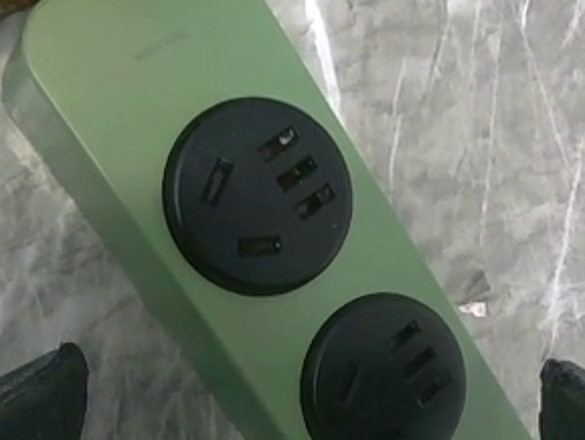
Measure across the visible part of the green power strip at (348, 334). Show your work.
Actual span ≈ 5.0 cm
Edge pixels: (232, 419), (429, 276)
Span in the image = √((429 − 232)² + (419 − 276)²) = 243 px
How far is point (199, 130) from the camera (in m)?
0.140
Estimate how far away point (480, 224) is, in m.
0.205
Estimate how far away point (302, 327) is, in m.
0.149
